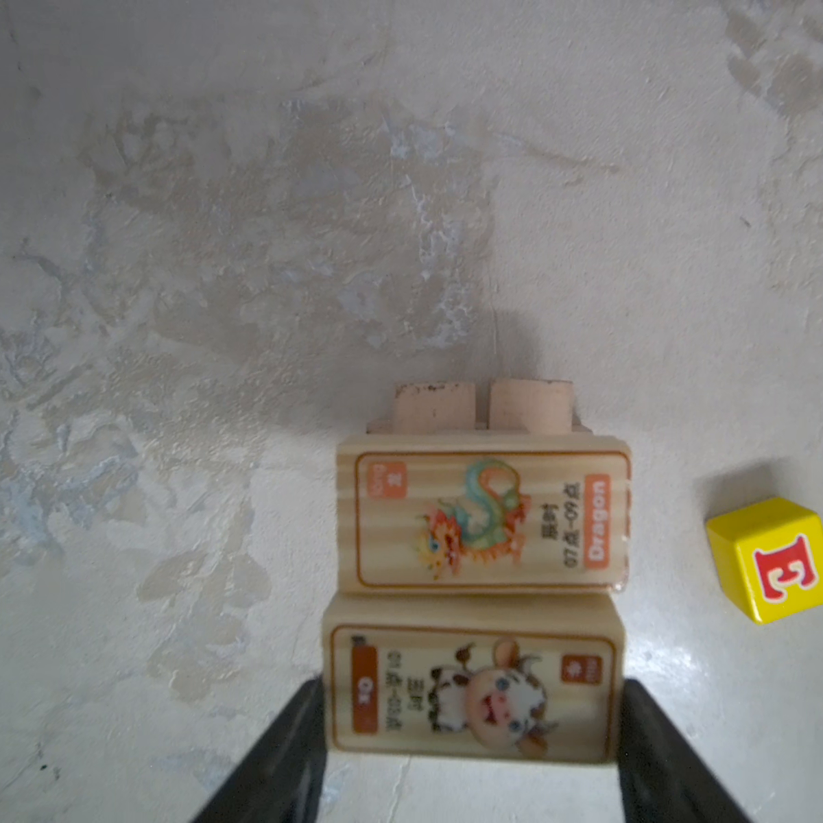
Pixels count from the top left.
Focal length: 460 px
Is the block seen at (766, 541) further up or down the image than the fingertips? up
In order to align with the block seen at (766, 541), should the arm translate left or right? right
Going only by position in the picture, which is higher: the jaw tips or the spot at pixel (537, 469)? the spot at pixel (537, 469)
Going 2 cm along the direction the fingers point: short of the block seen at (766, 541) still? yes
